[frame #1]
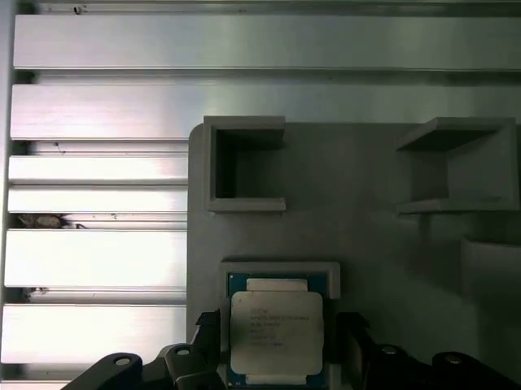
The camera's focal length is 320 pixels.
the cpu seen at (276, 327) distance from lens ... 5.8 inches
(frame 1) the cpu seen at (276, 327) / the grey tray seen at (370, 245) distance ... 2.5 inches
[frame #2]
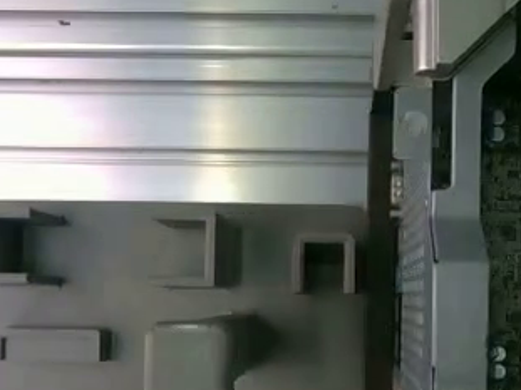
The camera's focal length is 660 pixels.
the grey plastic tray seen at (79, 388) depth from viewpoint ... 14.5 inches
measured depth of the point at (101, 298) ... 14.7 inches
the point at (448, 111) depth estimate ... 8.6 inches
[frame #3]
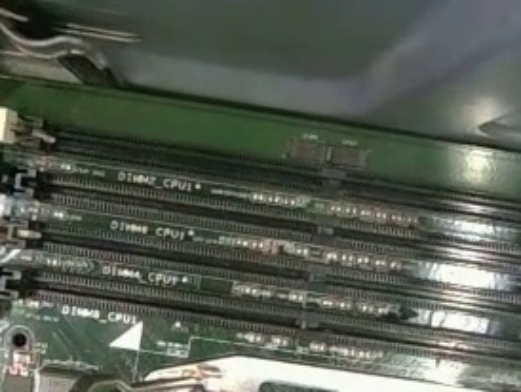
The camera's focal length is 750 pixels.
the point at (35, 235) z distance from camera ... 6.1 inches
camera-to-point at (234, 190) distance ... 6.5 inches
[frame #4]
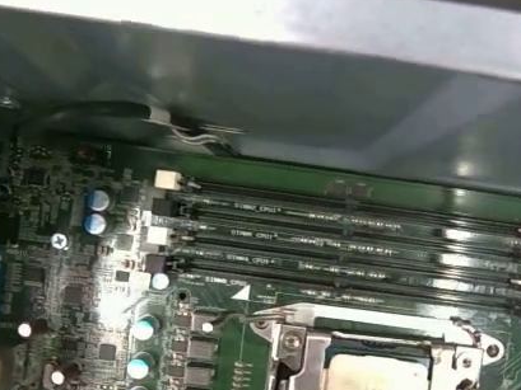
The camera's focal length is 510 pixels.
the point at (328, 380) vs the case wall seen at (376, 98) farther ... the point at (328, 380)
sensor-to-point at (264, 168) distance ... 8.0 inches
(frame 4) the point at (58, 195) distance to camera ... 8.0 inches
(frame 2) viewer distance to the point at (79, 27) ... 16.0 inches
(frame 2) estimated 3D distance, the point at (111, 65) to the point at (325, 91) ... 4.9 inches
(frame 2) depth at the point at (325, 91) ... 15.0 inches
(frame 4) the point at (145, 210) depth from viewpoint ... 7.9 inches
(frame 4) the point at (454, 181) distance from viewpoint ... 7.6 inches
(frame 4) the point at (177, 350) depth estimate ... 7.8 inches
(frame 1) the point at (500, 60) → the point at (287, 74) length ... 4.6 inches
